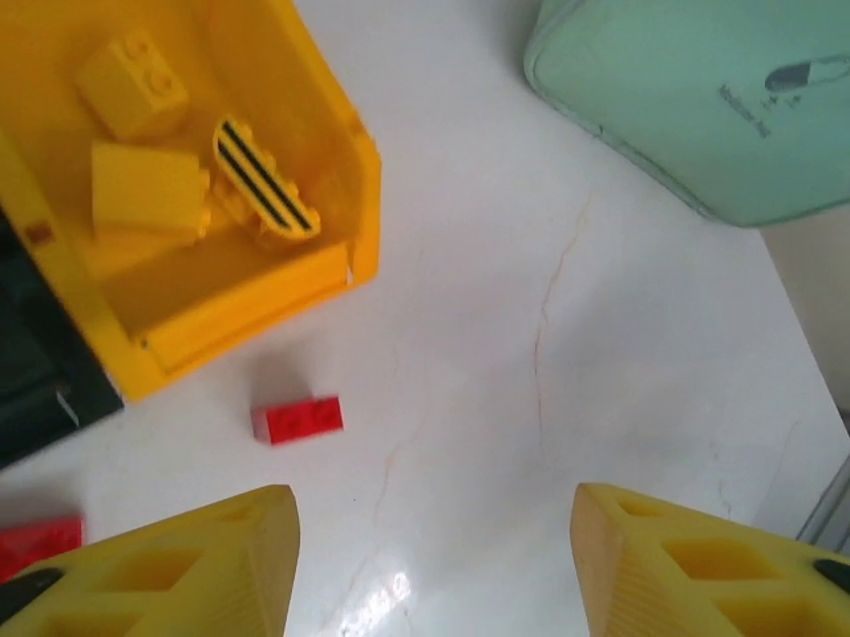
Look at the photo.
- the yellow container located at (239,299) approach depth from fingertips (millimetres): 120
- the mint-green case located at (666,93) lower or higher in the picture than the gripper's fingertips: higher
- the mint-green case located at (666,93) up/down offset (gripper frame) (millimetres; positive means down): -58
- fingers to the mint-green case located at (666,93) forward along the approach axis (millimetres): 289
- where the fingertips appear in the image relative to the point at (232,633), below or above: above
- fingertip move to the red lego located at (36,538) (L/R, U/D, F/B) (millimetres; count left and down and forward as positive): (+141, +79, +62)
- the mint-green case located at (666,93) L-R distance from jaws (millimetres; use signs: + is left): -148
